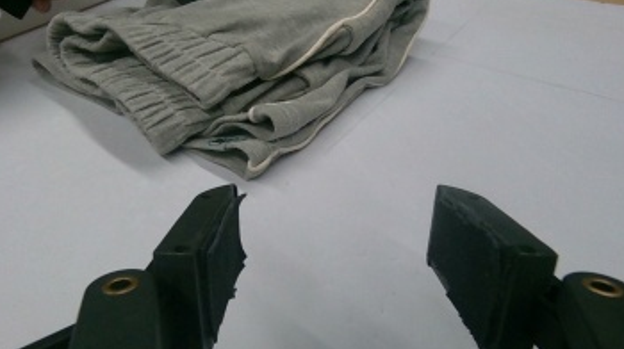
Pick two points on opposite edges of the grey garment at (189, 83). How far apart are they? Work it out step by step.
True size ≈ 22.8 cm
Edges: (61, 83), (385, 83)
Size in pixels = 385 - 61 = 324 px
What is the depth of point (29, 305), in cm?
15.9
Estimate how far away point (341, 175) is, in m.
0.199
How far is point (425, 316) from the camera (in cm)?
14.5
